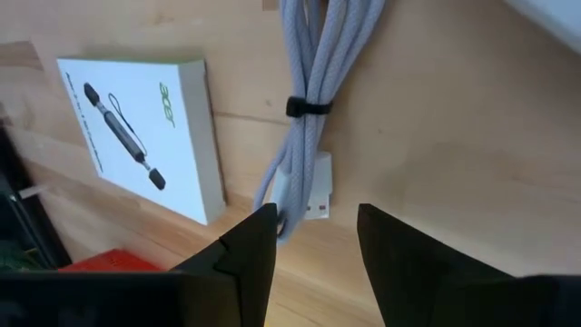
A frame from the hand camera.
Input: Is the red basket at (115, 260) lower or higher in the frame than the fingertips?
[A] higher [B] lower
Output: B
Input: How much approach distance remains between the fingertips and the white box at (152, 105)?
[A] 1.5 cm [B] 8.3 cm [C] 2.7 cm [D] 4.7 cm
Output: D
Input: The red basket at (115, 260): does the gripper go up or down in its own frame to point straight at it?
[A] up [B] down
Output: B
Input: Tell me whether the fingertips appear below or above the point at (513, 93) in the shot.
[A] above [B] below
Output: B
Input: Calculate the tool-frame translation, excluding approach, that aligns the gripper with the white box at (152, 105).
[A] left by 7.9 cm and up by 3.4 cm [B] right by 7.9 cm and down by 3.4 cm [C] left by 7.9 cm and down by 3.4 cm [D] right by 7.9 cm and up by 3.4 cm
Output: A
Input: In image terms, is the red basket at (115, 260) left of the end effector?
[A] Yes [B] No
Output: A
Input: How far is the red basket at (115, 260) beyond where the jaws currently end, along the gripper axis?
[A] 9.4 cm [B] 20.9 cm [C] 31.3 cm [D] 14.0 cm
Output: D
